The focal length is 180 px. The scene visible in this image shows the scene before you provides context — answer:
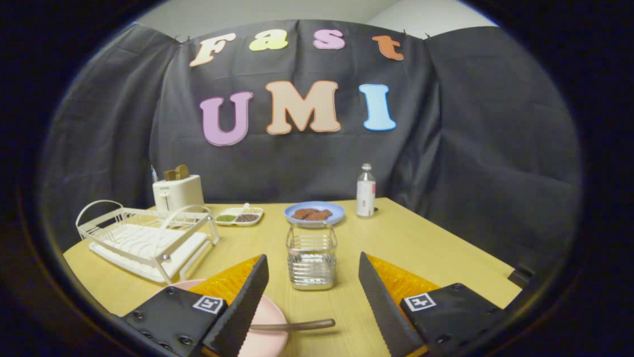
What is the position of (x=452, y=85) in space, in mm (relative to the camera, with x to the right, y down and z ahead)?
(791, -644, 726)

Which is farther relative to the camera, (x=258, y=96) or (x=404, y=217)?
(x=258, y=96)

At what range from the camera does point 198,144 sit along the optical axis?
2.728 feet

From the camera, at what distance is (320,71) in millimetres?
830

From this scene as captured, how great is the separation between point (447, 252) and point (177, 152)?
4.142 feet

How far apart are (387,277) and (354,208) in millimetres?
607

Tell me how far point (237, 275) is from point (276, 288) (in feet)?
0.760

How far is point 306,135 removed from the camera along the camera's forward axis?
0.883 meters

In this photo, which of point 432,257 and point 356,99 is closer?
point 432,257

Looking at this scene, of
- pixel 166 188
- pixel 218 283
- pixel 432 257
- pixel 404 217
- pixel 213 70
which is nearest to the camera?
pixel 218 283

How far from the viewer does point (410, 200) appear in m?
0.913

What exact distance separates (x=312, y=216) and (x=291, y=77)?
2.595 ft

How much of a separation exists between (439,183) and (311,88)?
3.084ft

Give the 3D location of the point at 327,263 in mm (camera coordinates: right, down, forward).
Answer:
(16, 152, 261)

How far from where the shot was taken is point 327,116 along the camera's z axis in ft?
2.870

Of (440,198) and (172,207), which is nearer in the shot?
(172,207)

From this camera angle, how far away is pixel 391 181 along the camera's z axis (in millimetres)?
913

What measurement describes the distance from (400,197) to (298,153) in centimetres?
59.8

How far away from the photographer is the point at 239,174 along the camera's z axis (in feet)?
2.915

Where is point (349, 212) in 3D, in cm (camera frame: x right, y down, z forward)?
(12.0, 14.2, 65.3)

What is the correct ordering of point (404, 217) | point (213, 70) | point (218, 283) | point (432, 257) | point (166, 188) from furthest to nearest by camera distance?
point (213, 70)
point (404, 217)
point (166, 188)
point (432, 257)
point (218, 283)

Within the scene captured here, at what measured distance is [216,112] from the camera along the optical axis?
0.812m

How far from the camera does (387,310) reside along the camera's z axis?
6.5 centimetres
